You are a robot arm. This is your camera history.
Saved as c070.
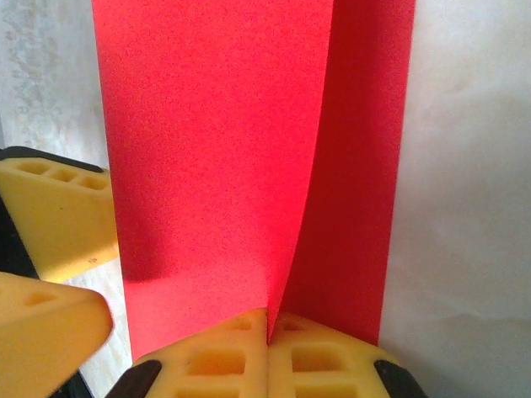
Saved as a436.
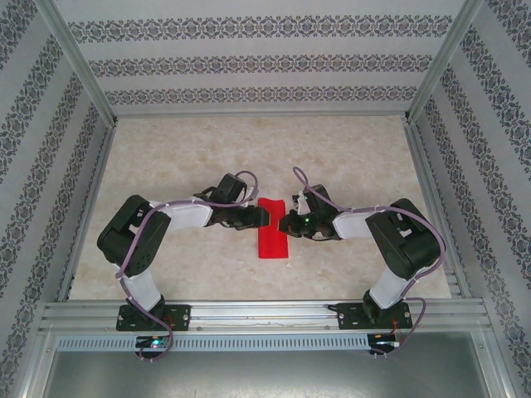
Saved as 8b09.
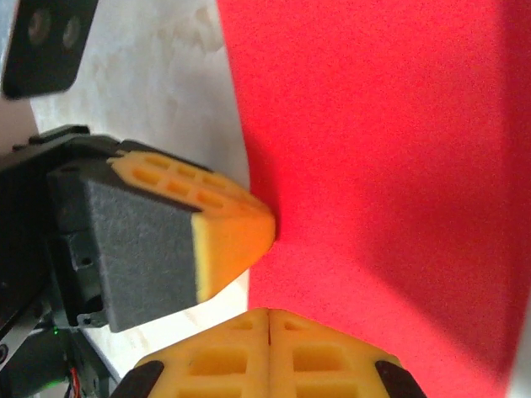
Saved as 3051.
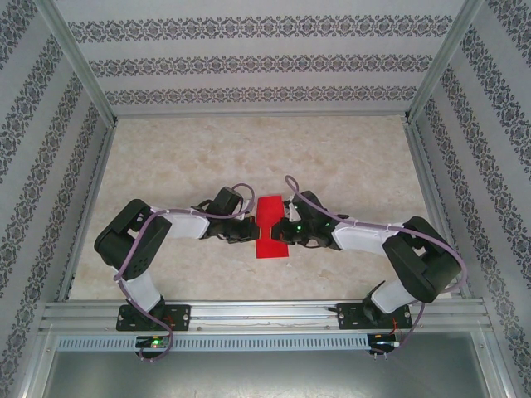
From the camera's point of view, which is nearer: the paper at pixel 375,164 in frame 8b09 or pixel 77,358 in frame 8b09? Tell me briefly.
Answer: The paper at pixel 375,164 in frame 8b09 sits closer.
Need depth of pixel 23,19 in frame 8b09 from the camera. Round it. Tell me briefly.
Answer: I'd estimate 3 in.
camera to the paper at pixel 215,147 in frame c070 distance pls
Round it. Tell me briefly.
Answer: The camera is 4 in from the paper at pixel 215,147 in frame c070.
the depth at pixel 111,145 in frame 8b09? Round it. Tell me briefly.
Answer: Depth: 5 in.
